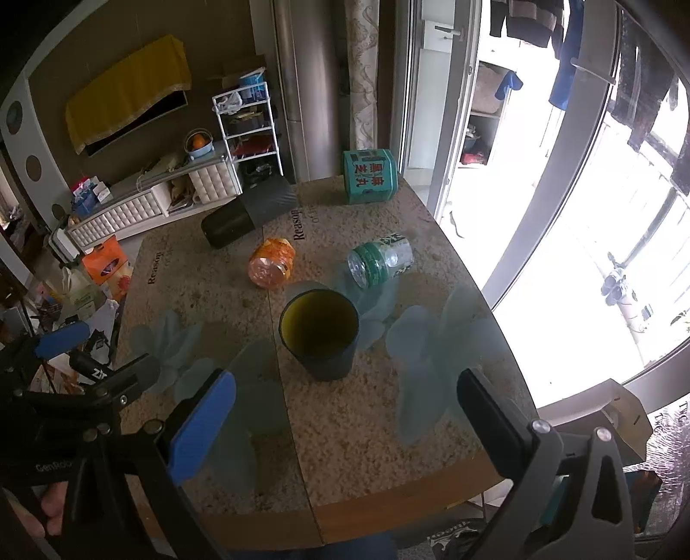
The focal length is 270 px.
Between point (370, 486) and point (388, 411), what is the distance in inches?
3.83

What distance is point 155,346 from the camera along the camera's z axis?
0.347 meters

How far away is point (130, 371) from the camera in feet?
0.319

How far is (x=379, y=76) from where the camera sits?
1088 millimetres

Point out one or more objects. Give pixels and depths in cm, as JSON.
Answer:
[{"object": "dark cup", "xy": [320, 334], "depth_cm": 32.1}, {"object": "orange bottle", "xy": [271, 263], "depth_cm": 35.5}, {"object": "green label", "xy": [379, 261], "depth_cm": 35.1}]

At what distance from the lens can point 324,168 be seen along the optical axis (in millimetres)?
1595

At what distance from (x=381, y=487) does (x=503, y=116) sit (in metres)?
1.864

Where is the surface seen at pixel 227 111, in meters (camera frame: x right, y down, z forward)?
(-0.688, -1.042, 1.134)

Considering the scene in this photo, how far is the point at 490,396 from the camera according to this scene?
0.083 m

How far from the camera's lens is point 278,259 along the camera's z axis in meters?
0.360

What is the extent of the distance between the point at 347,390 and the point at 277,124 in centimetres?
164.8

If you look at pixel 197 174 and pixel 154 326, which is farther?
pixel 197 174

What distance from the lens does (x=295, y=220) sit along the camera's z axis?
0.486 m

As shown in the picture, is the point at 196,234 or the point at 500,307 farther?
the point at 500,307

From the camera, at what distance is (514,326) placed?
0.818 m

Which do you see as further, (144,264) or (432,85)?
(432,85)

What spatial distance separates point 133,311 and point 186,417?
47.1 cm

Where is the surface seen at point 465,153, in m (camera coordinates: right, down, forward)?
(0.836, -0.999, 1.554)
